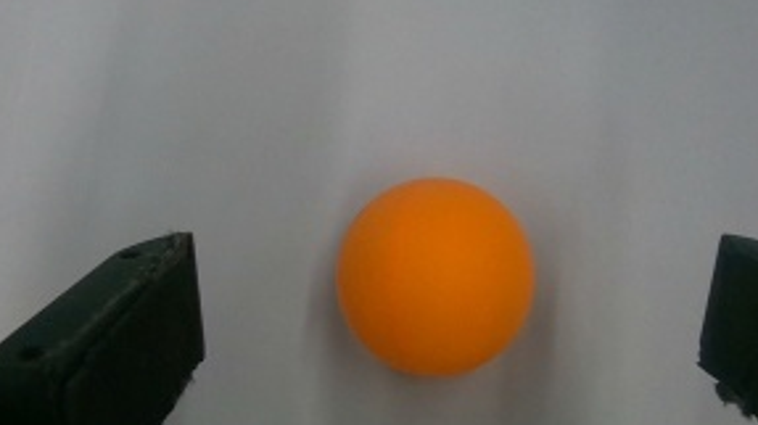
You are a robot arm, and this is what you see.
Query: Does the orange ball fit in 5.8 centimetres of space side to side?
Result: Yes
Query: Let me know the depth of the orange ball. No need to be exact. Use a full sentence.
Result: From the lens, the orange ball is about 10 centimetres away.
